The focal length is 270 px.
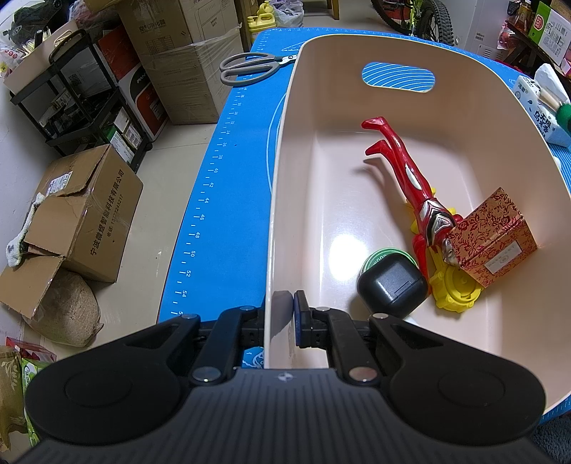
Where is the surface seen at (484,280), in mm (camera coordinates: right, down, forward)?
(157, 37, 167)

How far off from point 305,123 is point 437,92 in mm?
161

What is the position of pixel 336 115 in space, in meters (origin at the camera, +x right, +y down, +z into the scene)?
(0.055, -0.131, 0.272)

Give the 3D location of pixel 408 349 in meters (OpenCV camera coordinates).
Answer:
(0.034, 0.032, 0.064)

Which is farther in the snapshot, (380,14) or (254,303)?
(380,14)

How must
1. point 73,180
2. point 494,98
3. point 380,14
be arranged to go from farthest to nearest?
1. point 380,14
2. point 73,180
3. point 494,98

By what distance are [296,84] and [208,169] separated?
155 millimetres

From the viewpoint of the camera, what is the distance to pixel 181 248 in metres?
0.247

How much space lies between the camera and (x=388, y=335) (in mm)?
73

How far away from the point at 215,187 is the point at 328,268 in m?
0.144

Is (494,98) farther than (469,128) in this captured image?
No

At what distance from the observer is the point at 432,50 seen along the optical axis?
0.618ft

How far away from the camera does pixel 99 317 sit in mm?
673

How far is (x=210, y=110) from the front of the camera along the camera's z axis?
36.73 inches

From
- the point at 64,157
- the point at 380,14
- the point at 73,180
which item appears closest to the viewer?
the point at 73,180

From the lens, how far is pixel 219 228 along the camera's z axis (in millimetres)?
252

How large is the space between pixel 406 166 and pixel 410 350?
19.4 cm

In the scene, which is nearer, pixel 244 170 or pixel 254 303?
pixel 254 303

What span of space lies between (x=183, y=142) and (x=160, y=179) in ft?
0.626

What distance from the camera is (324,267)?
0.225 metres

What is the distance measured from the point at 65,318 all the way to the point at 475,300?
926 millimetres

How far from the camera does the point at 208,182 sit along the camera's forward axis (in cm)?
27.7

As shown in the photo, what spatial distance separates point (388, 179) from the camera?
25.9cm
